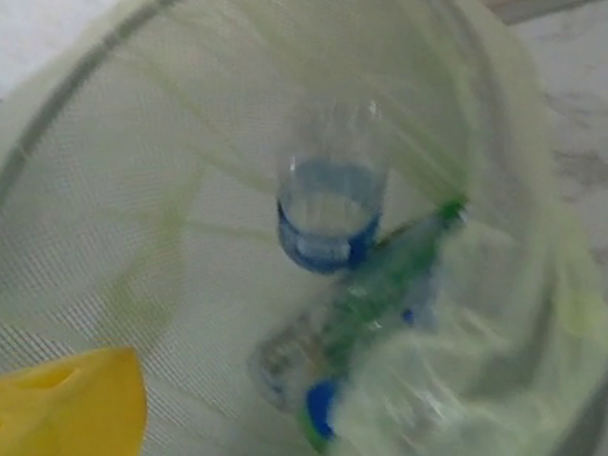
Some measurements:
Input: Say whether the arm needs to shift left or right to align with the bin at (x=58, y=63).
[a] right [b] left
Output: b
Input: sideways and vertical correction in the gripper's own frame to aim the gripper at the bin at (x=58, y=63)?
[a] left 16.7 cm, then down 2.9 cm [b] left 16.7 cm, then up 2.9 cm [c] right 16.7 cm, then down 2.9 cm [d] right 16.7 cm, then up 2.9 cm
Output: a
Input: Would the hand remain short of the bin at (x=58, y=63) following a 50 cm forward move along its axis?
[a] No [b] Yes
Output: a
